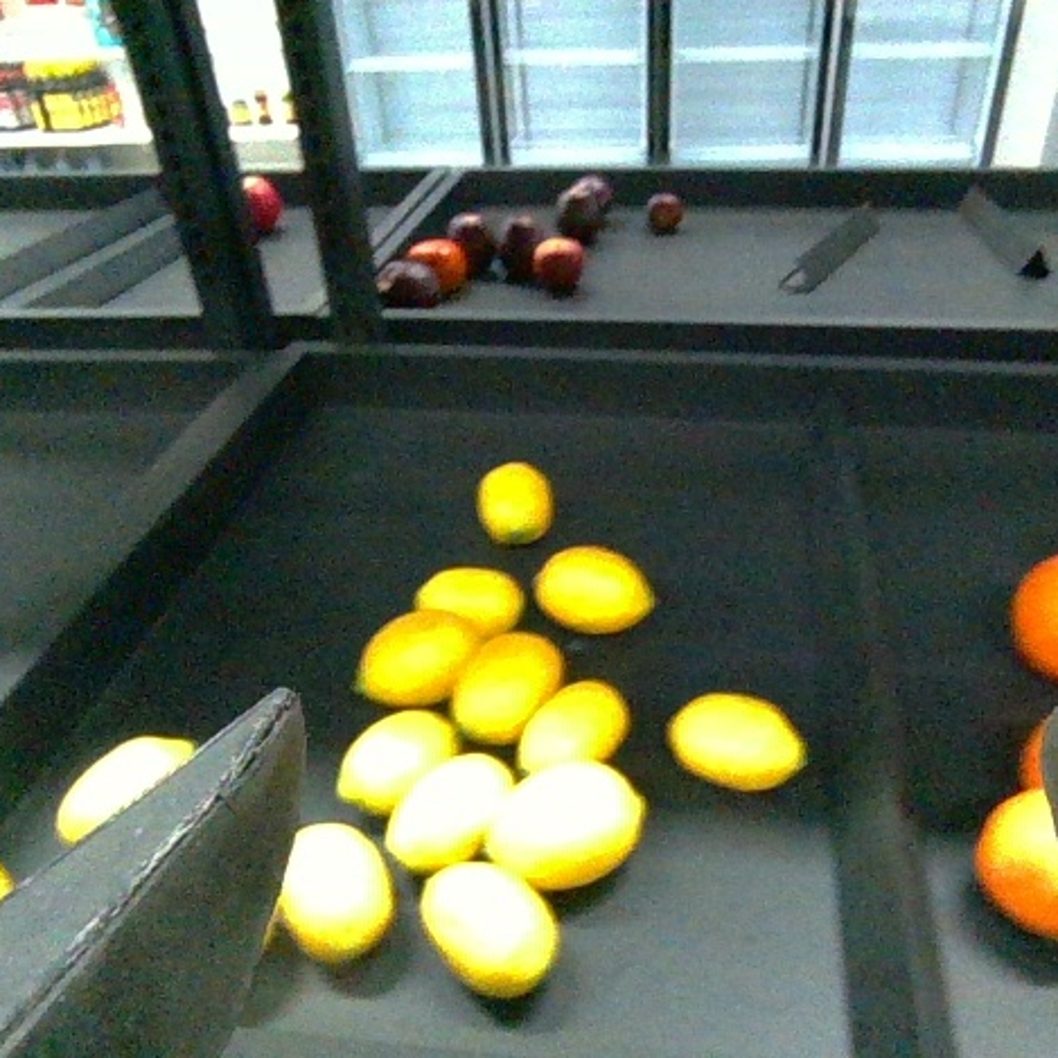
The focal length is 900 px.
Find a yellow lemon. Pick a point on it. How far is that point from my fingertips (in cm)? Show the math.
Where the fingertips would meet: pixel (668, 729), depth ≈ 10.0 cm
Yellow lemon: pixel (589, 589), depth ≈ 67.9 cm
Forward = object depth − fingertip depth = 67.9 − 10.0 = 57.9 cm
Right of the fingertips ≈ -1.4 cm
Down from the fingertips ≈ 2.4 cm
Total distance = √(forward² + right² + down²) = √(57.9² + (-1.4)² + 2.4²) = 58.0 cm
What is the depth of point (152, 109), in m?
0.85
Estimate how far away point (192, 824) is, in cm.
7.6
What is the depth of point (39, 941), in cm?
6.4
